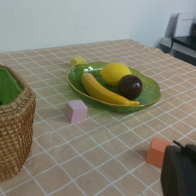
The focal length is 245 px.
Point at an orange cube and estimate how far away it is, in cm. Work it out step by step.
Position in the image: (156, 152)
Opposite edges: (152, 165), (162, 139)
Apparent span = √((162 - 152)² + (165 - 139)²) = 28 px
Real span ≈ 5.1 cm
Distance from the camera = focal length × real span / apparent span = 245 × 5.1 / 28 = 44.6 cm
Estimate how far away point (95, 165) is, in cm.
43.1
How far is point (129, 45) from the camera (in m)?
1.13
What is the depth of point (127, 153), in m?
0.47
